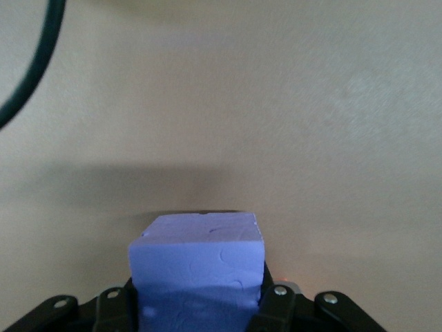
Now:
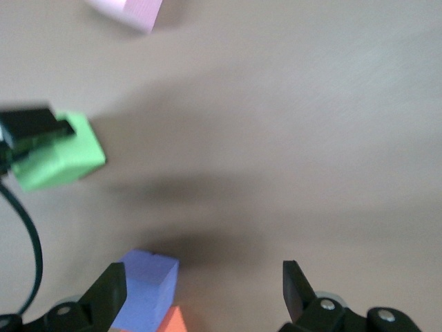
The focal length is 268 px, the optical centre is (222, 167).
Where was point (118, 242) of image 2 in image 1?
[212, 160]
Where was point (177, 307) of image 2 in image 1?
hidden
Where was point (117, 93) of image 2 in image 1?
out of view
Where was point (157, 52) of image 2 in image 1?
out of view
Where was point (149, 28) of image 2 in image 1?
out of view
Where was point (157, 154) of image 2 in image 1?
[324, 19]
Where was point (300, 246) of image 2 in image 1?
out of view
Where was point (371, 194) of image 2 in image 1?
out of view
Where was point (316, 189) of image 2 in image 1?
out of view
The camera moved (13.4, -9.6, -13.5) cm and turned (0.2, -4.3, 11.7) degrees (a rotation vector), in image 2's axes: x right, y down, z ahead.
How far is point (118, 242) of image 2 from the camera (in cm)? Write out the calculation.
Match in image 1: (212, 160)
Lens distortion: small
With the camera's turn undone = (212, 160) rotated by (-0.2, 4.3, -11.7) degrees = (231, 161)
Shift in x = 231 − 118 = 113 px
Pixels from centre = 231 − 222 = 9 px
Depth = (focal length × move right − pixels from centre × move ahead) / shift = (268 × 13.4 − 9 × (-13.5)) / 113 = (3591.2 − (-121.5)) / 113 = 3712.7 / 113 = 32.9 cm
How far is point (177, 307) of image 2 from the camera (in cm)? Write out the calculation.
Match in image 1: hidden, so can't triangulate
Depth ≈ 32.3 cm
